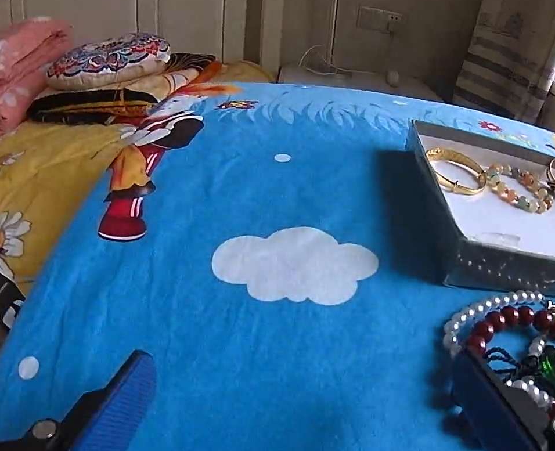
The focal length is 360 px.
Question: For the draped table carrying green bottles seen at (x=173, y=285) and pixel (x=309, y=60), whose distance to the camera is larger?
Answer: I don't see any draped table carrying green bottles in this image.

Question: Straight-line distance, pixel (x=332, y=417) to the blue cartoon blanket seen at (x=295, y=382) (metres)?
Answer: I get 0.021 m.

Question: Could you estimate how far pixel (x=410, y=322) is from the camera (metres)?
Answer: The depth is 0.161 m.

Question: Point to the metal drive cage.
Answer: I don't see a metal drive cage.

